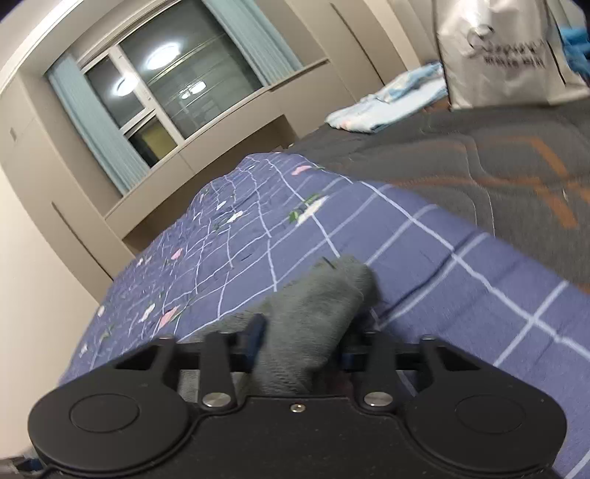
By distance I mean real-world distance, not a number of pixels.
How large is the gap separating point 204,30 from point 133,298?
8.244 feet

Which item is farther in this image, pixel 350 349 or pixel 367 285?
pixel 367 285

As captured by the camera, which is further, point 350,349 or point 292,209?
point 292,209

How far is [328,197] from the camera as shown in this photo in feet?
1.077

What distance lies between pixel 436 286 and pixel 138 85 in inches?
103.53

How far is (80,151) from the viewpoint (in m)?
1.551

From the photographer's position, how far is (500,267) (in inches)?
5.01

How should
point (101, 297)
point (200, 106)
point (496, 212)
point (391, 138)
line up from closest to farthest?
1. point (496, 212)
2. point (391, 138)
3. point (101, 297)
4. point (200, 106)

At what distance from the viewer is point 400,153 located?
17.72 inches

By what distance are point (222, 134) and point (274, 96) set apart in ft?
1.325

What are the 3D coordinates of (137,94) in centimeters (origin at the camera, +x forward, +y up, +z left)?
(178.3, 138.5, 139.4)

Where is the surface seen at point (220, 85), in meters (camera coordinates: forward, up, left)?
(2.046, 1.496, 0.691)

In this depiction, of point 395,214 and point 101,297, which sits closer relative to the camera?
point 395,214

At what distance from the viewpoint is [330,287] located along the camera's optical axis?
123 millimetres

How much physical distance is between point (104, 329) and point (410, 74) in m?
1.238

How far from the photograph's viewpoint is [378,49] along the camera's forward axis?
4.859 feet

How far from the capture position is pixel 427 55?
1.041m

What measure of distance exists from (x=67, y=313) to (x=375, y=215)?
79.50 inches

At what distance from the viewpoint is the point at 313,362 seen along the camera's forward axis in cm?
10.1

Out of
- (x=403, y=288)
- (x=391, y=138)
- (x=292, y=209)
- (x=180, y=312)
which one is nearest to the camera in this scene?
(x=403, y=288)

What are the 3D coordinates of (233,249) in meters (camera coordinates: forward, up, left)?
(0.409, 0.007, 0.098)

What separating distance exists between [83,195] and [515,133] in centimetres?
211.4

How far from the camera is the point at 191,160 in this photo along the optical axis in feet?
5.105
